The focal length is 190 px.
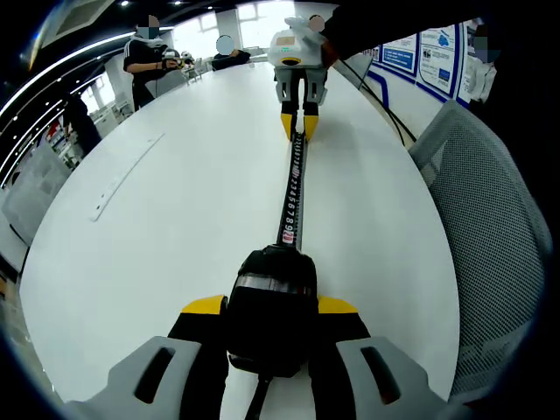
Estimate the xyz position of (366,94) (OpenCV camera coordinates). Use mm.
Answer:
(1615, -2129, 2499)

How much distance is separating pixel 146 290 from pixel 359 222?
25.4cm

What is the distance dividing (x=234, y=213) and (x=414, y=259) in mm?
217

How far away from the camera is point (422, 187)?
22.0 cm

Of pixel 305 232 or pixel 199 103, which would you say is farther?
pixel 199 103

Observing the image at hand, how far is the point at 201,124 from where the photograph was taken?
0.402 m

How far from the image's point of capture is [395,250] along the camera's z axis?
16.8 centimetres

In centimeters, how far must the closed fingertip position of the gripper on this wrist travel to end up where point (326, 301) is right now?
3.2

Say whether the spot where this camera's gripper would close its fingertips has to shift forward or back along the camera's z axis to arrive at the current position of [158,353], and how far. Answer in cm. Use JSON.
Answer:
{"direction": "back", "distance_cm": 6.9}

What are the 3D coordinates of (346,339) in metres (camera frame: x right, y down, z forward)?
(0.032, 0.057, 0.065)

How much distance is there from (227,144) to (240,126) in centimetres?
7.7

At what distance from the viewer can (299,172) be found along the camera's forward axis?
24.3cm

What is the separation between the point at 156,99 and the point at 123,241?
48.84 inches

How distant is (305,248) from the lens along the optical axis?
0.182 metres

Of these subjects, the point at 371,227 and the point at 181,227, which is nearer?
the point at 371,227

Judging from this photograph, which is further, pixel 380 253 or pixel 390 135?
pixel 390 135

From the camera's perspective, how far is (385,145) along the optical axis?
0.953 feet

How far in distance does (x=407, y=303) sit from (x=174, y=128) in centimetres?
60.0

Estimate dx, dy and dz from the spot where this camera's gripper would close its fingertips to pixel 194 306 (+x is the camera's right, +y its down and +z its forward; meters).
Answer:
(-0.049, -0.006, -0.028)

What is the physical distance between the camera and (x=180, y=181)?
26.6 centimetres

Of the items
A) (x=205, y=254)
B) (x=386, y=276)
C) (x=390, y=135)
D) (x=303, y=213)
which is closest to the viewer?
(x=386, y=276)

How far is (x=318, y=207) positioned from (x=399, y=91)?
2.603m

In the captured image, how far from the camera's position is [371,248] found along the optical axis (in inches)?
6.86

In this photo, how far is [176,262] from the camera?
7.09 inches

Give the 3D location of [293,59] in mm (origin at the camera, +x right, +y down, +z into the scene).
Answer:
(24, -206, 183)

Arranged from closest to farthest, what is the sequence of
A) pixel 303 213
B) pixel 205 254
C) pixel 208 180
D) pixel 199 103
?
pixel 205 254 → pixel 303 213 → pixel 208 180 → pixel 199 103

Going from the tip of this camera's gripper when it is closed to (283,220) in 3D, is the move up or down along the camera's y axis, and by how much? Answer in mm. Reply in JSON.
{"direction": "up", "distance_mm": 52}
